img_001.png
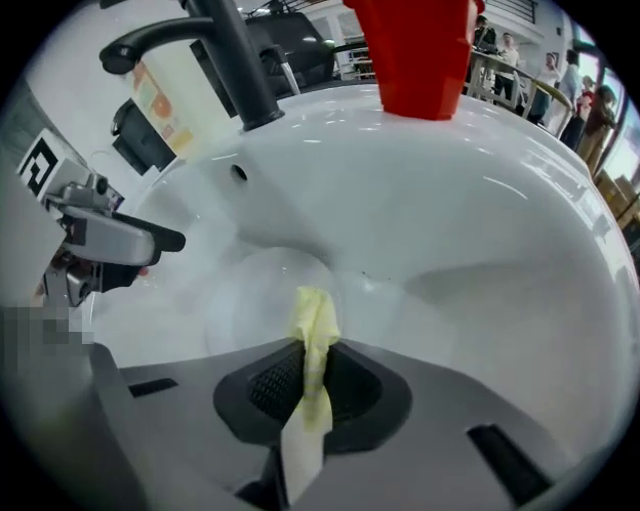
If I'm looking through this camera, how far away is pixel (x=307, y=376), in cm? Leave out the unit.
8.7

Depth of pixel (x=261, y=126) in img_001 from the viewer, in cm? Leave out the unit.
11.8

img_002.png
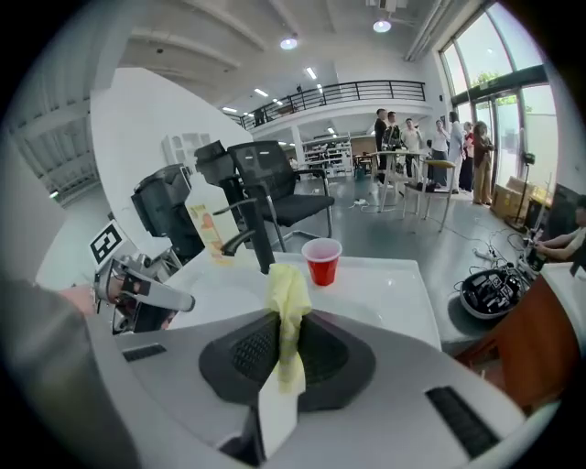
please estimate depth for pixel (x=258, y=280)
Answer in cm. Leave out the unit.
32.4

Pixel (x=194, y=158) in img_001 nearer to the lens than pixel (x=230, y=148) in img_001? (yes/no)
no

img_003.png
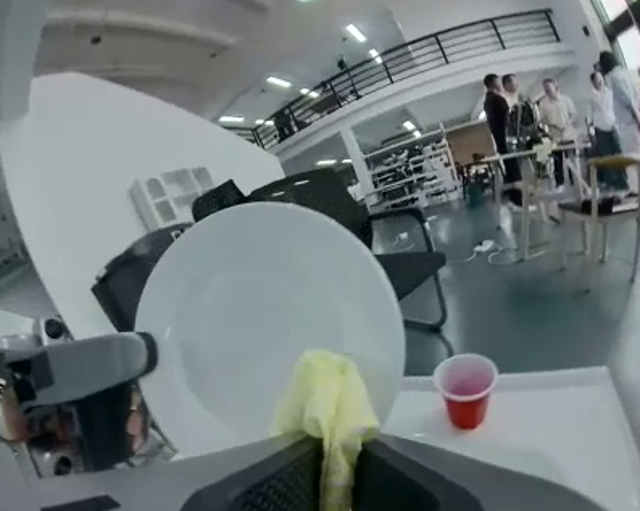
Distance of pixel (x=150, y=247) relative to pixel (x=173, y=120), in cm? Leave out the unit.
248.5

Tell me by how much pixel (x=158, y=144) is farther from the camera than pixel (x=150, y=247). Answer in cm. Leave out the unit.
131.6

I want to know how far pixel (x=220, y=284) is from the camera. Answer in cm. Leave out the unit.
13.3

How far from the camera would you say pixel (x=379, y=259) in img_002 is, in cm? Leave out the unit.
28.1

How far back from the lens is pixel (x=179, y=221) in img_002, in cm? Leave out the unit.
107.8

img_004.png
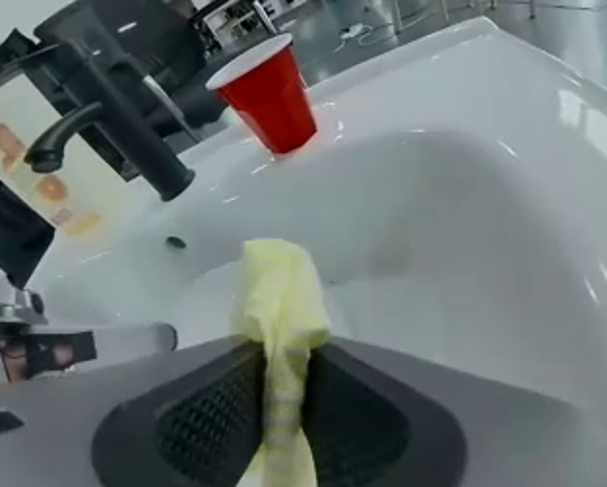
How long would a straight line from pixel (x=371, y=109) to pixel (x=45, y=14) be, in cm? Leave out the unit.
413.8

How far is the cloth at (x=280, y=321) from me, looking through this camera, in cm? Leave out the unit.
10.1

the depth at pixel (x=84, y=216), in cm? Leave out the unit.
28.8

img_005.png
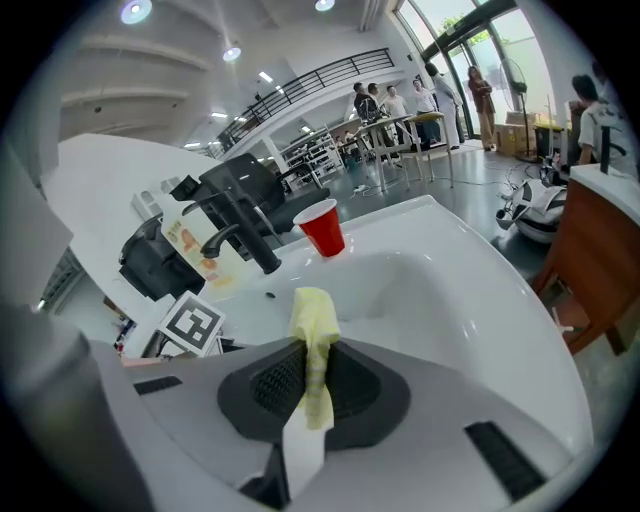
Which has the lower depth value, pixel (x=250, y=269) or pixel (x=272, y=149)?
pixel (x=250, y=269)

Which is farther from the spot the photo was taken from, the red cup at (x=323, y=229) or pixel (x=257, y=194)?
pixel (x=257, y=194)

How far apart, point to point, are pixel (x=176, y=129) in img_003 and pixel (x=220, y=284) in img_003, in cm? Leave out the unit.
360.6

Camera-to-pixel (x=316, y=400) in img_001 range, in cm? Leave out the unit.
8.5

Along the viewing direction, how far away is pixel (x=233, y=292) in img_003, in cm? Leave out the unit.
13.2

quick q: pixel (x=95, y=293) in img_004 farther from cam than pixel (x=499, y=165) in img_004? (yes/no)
yes

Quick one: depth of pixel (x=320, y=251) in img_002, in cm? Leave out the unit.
28.1

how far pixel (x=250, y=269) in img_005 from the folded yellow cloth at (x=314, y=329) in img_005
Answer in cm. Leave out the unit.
31.6

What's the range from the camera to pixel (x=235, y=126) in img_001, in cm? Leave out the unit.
15.3

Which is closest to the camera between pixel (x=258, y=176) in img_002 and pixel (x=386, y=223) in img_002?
pixel (x=258, y=176) in img_002

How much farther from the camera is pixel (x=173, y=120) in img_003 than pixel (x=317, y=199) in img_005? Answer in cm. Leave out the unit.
194.4

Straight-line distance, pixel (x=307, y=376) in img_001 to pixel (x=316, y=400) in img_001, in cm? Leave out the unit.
2.2

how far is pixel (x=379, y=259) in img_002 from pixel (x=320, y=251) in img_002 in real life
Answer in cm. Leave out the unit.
13.9

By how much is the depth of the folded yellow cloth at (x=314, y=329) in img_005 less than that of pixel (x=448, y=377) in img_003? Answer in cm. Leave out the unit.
15.6

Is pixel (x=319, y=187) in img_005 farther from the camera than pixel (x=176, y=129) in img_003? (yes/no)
no

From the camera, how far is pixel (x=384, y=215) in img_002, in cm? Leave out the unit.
151.5

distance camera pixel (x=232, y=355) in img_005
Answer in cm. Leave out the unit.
6.4

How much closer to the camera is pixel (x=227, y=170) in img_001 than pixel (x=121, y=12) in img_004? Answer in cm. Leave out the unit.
61.0

